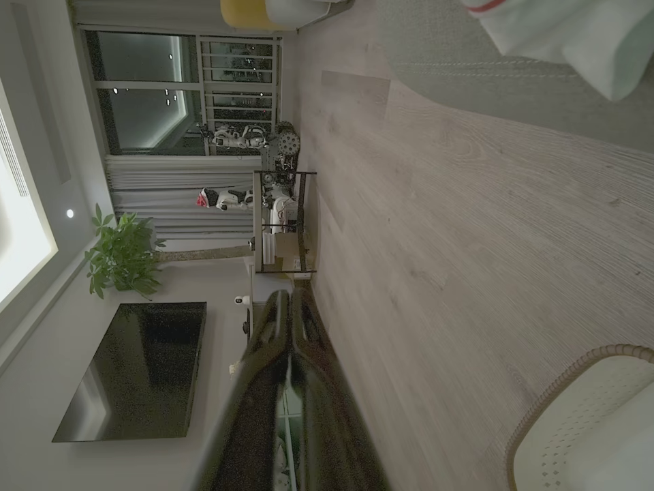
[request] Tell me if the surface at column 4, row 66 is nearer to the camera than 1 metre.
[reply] no
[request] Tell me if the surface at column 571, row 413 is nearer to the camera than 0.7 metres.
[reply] yes
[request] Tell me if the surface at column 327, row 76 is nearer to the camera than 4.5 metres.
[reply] yes
